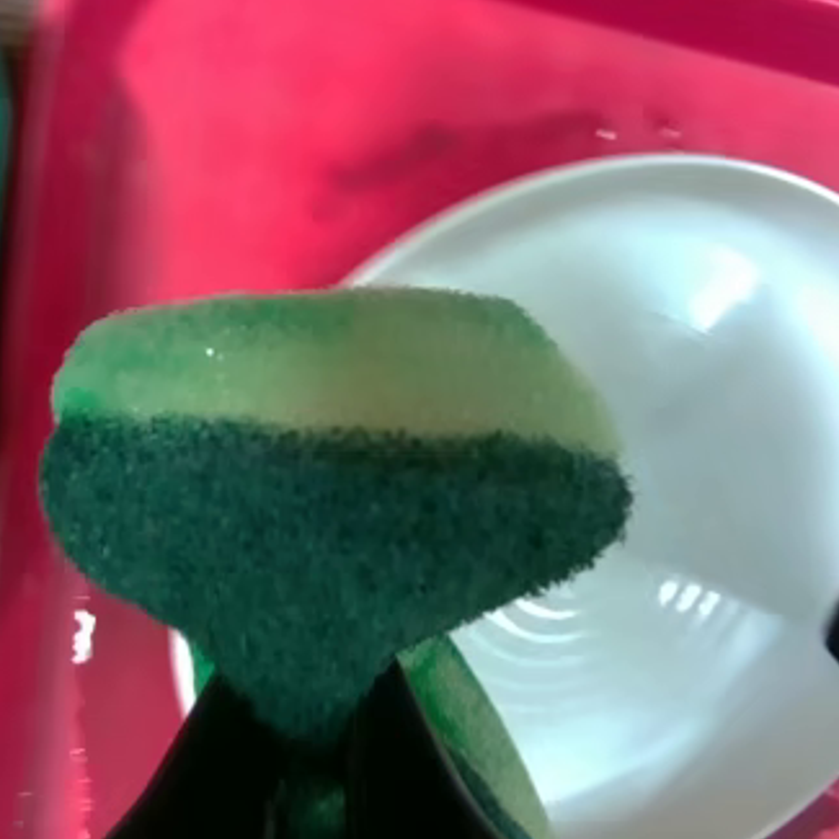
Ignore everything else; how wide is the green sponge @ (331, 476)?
44 millimetres
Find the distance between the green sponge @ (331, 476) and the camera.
69 millimetres
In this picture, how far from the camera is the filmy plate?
193 millimetres
